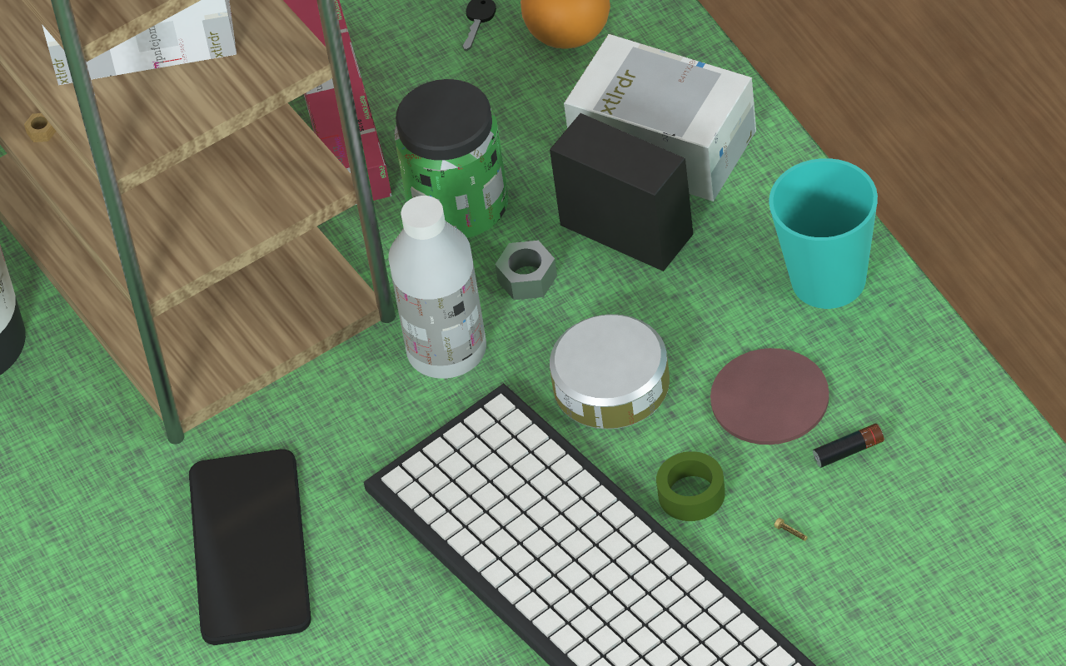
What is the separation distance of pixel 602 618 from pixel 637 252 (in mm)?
334

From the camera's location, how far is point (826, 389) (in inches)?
121.55

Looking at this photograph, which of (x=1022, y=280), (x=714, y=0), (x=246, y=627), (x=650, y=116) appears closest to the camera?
(x=246, y=627)

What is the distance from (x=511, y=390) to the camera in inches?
122.19

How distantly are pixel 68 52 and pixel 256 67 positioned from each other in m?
0.201

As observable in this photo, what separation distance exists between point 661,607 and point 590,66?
0.474 meters

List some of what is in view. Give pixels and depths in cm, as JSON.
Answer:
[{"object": "can", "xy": [610, 371], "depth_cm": 307.7}, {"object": "box", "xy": [670, 106], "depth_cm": 319.5}]

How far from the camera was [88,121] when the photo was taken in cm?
284.6

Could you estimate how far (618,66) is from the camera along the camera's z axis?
322.6 centimetres

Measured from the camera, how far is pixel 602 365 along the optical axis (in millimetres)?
3081

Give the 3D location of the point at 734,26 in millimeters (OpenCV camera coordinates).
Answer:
(206, -314, 4385)

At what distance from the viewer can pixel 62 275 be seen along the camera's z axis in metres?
3.212

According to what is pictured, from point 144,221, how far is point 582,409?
13.42 inches

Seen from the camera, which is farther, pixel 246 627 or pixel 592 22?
pixel 592 22

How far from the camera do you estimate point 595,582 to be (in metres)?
2.983

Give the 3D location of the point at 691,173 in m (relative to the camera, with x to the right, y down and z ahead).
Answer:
(0.119, -0.119, 3.200)

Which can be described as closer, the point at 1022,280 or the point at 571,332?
the point at 571,332

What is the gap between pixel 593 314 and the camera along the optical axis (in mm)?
3157
